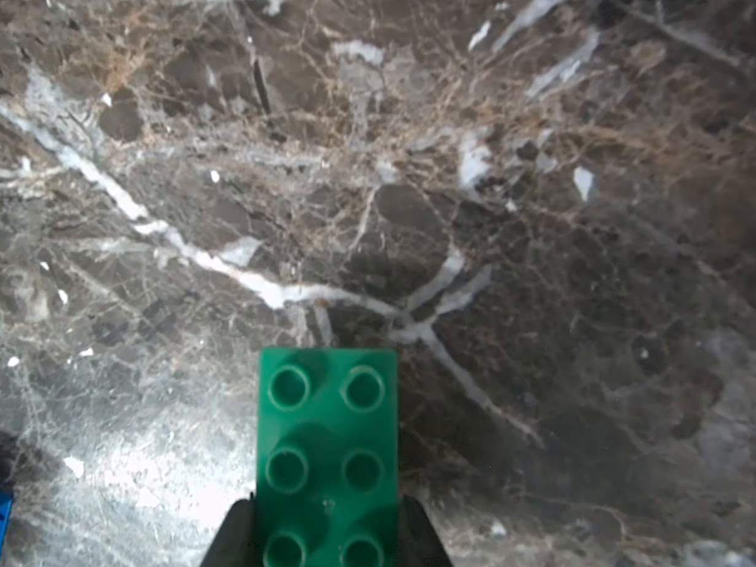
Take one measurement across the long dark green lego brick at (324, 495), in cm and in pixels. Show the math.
Actual size: about 3.0 cm
Edges: (256, 495), (397, 495)
Size in the image = 397 - 256 = 141 px
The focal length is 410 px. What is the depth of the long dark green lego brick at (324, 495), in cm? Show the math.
Depth = focal length * actual size / size in the image = 410 * 3.0 / 141 = 8.7 cm
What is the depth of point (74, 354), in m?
0.143
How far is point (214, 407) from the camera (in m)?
0.135
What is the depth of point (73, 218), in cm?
14.3
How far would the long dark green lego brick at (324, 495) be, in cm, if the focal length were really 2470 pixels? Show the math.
Depth = focal length * actual size / size in the image = 2470 * 3.0 / 141 = 52.6 cm
